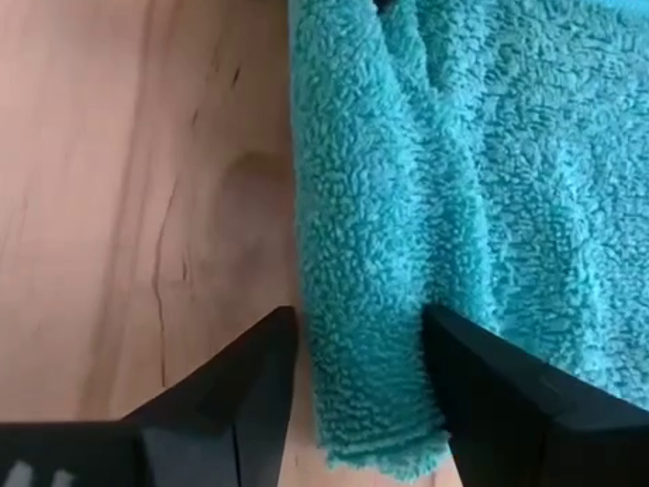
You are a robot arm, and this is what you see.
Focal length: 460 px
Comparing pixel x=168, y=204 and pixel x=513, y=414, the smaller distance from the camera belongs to pixel x=513, y=414.
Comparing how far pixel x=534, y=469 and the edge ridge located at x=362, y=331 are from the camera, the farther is the edge ridge located at x=362, y=331.
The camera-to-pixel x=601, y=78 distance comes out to 15.0 cm.
